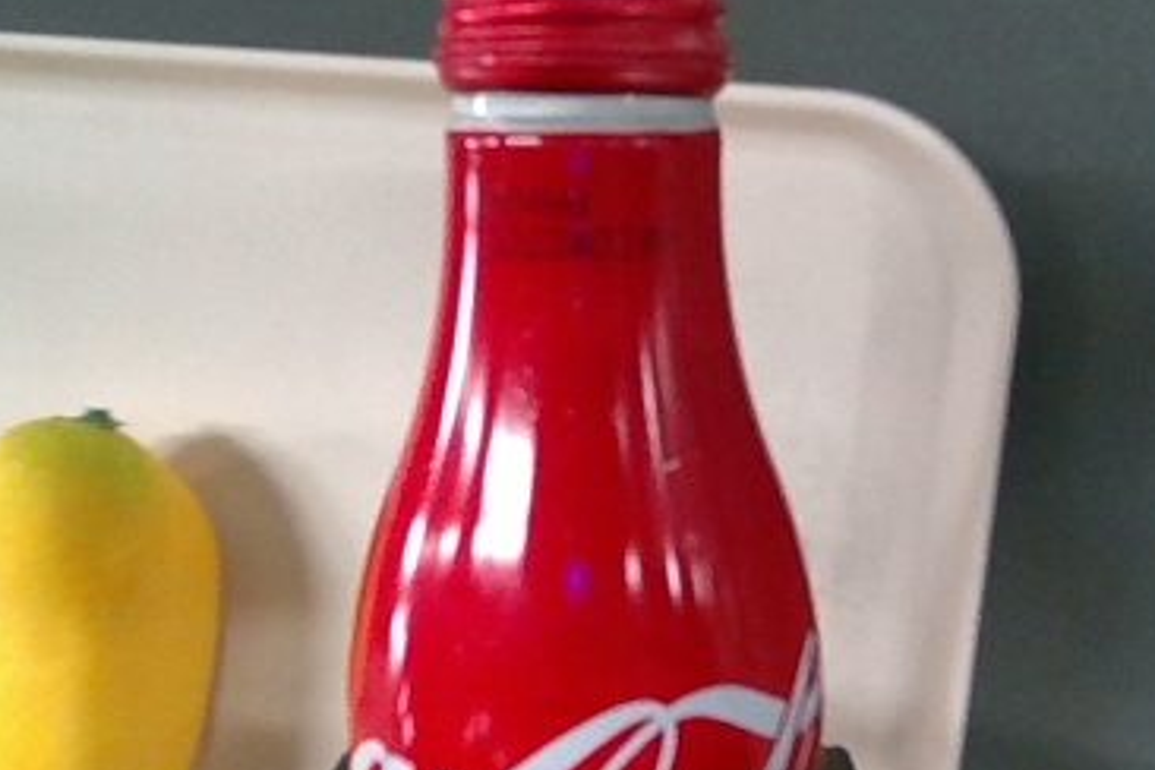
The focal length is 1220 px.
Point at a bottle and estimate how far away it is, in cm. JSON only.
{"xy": [585, 664], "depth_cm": 10.7}
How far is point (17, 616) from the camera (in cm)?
19.1
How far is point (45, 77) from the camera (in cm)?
24.8
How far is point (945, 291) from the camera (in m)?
0.21
